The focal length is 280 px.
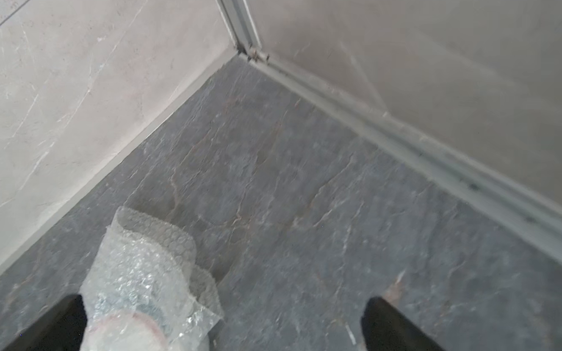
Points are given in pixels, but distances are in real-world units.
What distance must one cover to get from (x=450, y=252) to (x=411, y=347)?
0.232 metres

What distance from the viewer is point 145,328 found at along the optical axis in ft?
0.900

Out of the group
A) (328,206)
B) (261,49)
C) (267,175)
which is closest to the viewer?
(328,206)

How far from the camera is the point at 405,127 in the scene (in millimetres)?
370

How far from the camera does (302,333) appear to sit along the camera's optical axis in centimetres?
27.9

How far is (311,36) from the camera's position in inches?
15.35

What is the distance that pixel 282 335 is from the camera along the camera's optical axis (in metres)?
0.281

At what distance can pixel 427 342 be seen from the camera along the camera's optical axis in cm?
8.2

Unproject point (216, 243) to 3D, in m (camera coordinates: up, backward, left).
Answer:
(-0.073, -0.332, 0.078)

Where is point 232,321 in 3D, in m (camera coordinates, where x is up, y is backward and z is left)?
(-0.134, -0.294, 0.051)

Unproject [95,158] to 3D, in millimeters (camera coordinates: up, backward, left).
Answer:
(25, -425, 308)

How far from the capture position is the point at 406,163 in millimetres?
328

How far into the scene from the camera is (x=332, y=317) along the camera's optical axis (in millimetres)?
280

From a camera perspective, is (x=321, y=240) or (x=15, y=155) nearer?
(x=321, y=240)

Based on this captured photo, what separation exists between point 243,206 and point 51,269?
298 mm

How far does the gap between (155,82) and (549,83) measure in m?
0.450

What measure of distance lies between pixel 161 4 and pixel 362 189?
0.351 metres

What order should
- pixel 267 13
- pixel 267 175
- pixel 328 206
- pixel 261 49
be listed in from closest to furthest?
1. pixel 328 206
2. pixel 267 175
3. pixel 267 13
4. pixel 261 49

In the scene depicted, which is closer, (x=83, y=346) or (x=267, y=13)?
(x=83, y=346)

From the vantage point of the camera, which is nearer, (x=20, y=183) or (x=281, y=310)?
(x=281, y=310)

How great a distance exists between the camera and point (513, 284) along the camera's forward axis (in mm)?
267

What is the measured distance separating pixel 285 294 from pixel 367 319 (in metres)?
0.203

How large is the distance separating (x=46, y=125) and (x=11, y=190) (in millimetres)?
114
